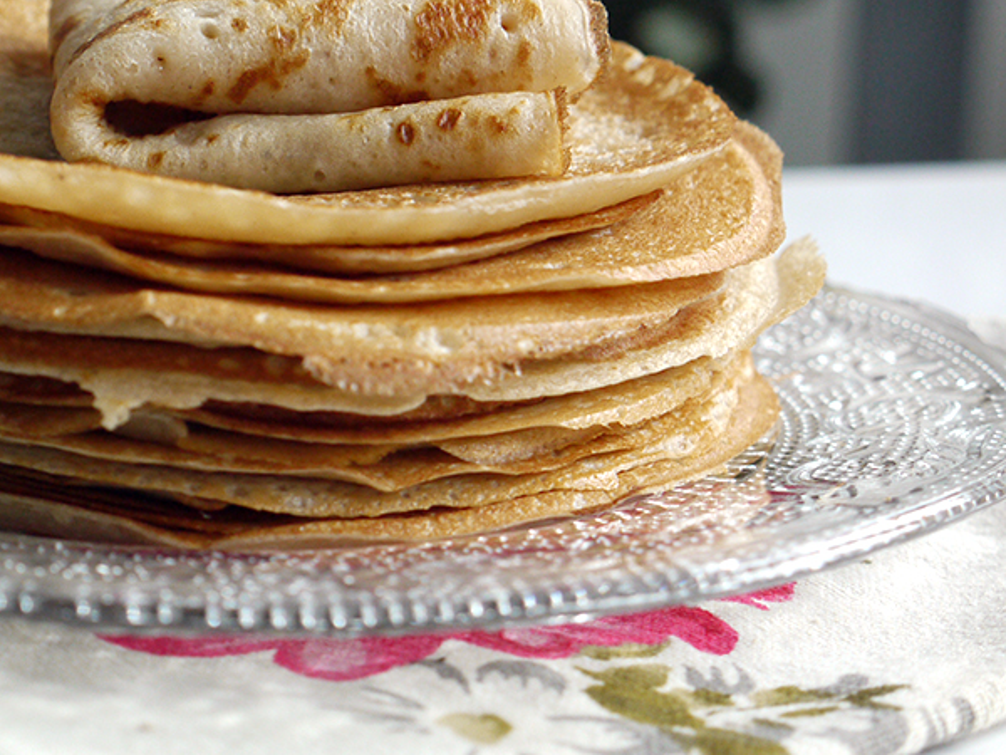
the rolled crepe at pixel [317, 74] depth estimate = 44 centimeters
